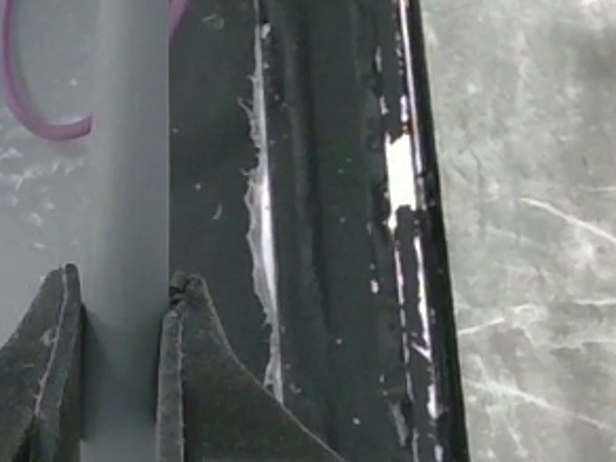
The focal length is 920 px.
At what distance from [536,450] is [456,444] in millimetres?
29

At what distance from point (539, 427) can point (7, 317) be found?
0.238 metres

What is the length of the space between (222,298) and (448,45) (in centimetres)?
14.2

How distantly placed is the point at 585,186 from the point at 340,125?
0.099 metres

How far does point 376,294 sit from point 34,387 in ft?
0.960

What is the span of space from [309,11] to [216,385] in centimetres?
33.0

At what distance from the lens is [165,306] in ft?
0.408

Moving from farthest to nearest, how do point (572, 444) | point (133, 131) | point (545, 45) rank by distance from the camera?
point (545, 45) → point (572, 444) → point (133, 131)

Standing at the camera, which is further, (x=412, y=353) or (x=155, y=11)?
(x=412, y=353)

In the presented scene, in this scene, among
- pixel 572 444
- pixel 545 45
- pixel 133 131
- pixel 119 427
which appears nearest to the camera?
pixel 119 427

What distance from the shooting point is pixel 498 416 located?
1.188 ft

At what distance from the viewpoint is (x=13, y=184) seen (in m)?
0.435

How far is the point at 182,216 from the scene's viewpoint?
15.93 inches

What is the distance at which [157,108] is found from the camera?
0.394 ft

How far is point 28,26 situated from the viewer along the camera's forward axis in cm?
44.6

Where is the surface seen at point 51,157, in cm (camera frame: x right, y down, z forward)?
(-12.4, -3.6, 43.0)

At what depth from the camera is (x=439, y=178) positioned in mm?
382

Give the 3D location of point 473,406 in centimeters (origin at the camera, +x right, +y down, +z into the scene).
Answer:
(6.1, 6.6, 36.5)

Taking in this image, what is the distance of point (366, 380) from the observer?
1.236 ft

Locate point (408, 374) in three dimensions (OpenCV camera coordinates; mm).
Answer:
(37, 56, 373)

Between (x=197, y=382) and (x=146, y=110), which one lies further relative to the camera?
(x=146, y=110)

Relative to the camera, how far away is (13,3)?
451mm
